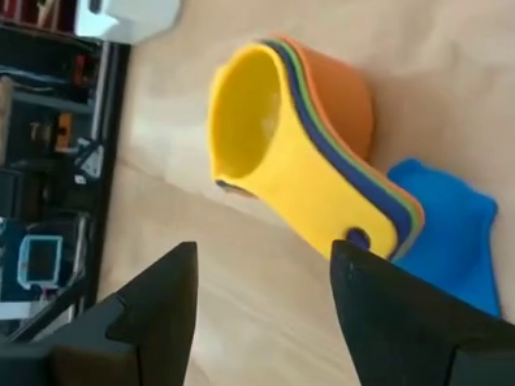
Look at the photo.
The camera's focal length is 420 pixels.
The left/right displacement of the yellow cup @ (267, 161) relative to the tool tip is 0.010 meters to the right.
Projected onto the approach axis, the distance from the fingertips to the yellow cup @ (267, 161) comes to 0.085 meters.
